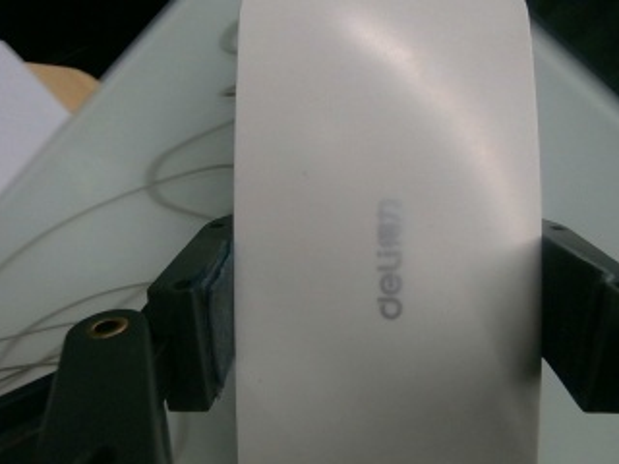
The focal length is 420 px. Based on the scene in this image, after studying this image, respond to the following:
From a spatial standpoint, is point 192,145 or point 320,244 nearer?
point 320,244

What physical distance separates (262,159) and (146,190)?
0.199 feet

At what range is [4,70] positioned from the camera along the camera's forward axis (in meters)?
0.420

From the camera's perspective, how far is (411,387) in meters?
0.083

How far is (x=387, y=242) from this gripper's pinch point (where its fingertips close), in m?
0.028

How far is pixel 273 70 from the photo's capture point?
88mm

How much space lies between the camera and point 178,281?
0.073 m

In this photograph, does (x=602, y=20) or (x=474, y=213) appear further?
(x=602, y=20)

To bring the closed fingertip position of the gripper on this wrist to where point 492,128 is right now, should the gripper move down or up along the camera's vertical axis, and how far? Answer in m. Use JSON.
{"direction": "up", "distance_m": 0.028}

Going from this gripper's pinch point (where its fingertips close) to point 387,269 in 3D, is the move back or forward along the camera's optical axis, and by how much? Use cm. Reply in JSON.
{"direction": "back", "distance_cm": 2.8}

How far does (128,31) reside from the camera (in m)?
1.419

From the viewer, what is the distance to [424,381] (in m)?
0.083

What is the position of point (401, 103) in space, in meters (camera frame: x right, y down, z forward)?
(0.019, -0.027, 0.085)

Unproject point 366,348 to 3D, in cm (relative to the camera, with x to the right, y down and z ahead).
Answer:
(1.2, 2.4, 8.4)

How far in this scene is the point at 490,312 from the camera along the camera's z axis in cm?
8.2

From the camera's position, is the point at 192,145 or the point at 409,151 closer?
the point at 409,151

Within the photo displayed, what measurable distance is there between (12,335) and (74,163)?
0.057 meters

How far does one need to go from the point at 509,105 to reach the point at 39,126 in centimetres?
42.4

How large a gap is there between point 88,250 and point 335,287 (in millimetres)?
89

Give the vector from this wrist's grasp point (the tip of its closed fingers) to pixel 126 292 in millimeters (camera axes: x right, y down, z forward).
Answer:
(-73, 12, 20)

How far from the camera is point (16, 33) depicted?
4.053ft

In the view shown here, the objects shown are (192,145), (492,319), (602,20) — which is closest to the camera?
(492,319)

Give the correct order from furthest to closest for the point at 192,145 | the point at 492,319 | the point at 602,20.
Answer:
the point at 602,20 → the point at 192,145 → the point at 492,319

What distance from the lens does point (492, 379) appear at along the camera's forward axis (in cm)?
8.2

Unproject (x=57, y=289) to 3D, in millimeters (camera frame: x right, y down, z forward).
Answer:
(-78, 18, 137)
